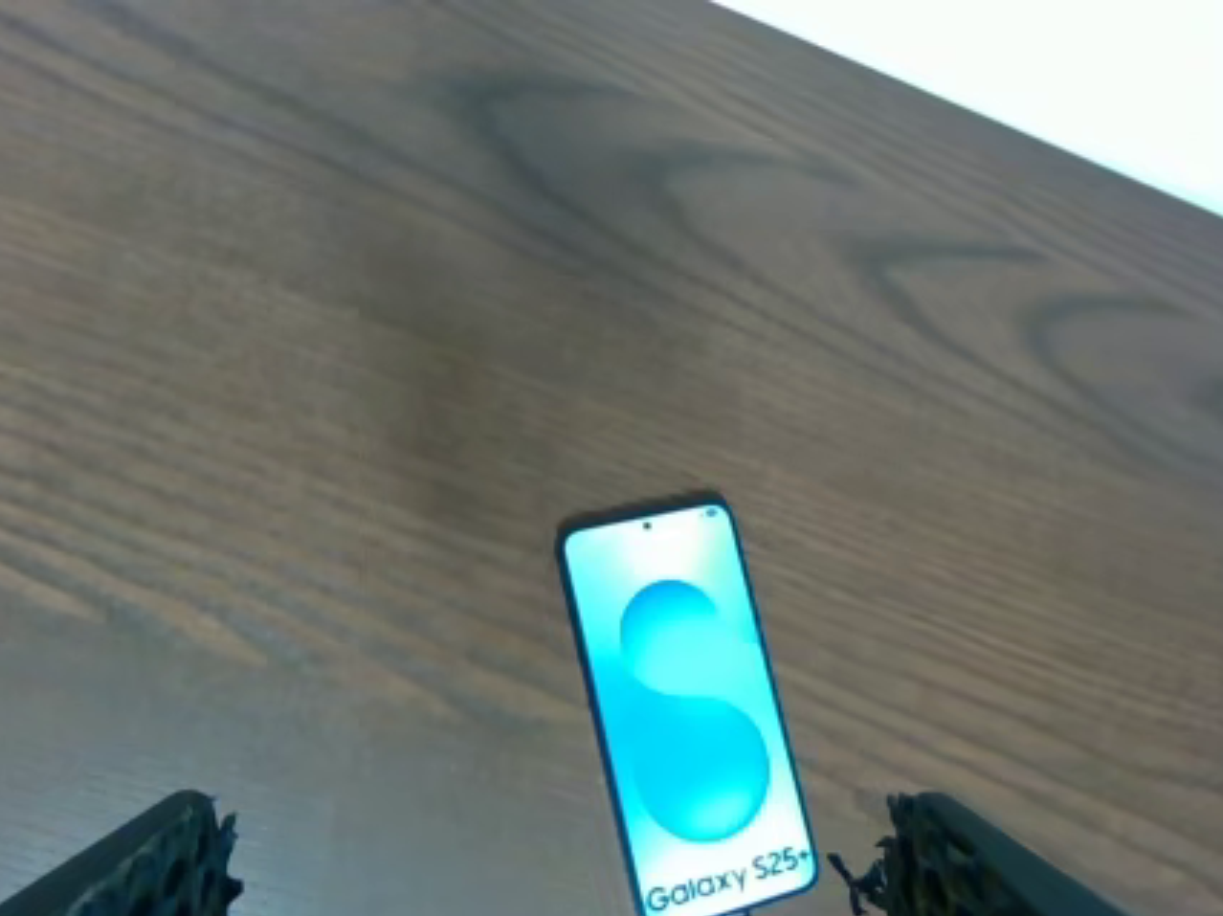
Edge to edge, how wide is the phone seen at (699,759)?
Around 7.2 cm
